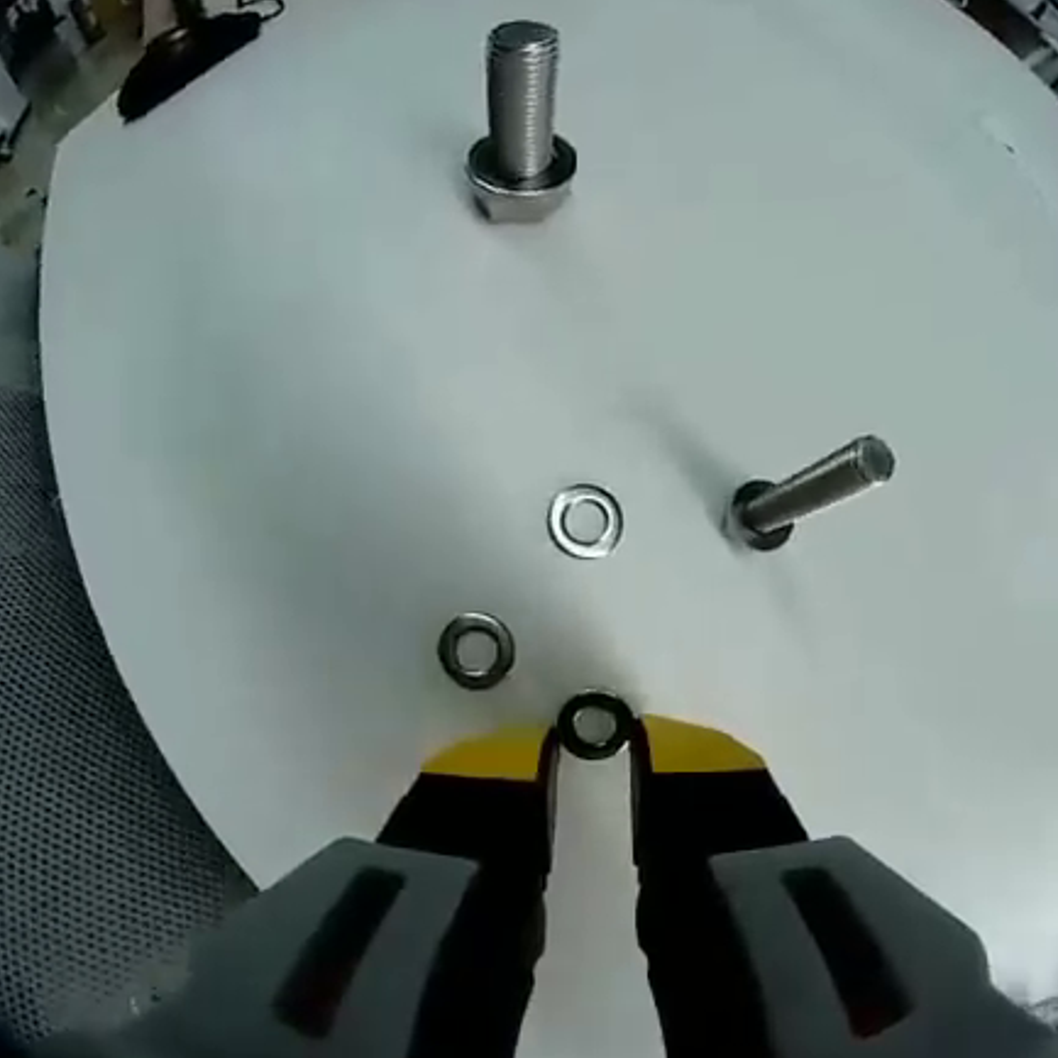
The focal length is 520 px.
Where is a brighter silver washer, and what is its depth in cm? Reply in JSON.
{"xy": [585, 521], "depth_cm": 13.4}
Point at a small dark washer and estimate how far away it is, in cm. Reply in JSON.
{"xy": [592, 726], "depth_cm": 12.2}
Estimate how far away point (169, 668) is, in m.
0.116
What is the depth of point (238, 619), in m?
0.122
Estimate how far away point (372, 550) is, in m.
0.129
